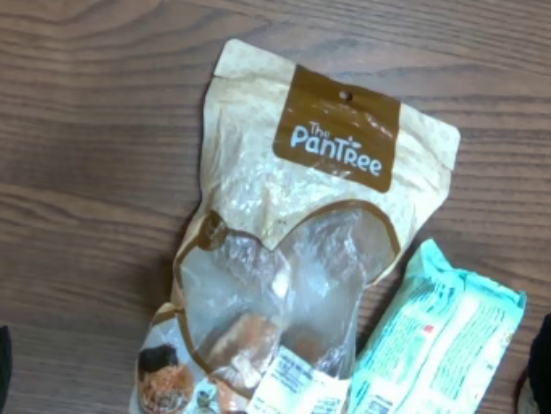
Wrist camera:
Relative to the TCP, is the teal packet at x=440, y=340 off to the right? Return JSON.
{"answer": true}
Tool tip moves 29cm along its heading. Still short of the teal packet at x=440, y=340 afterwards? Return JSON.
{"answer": false}
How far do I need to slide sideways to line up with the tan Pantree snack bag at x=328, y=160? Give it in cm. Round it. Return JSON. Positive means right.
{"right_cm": 4}
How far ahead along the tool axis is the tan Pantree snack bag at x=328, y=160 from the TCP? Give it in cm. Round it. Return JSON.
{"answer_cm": 18}
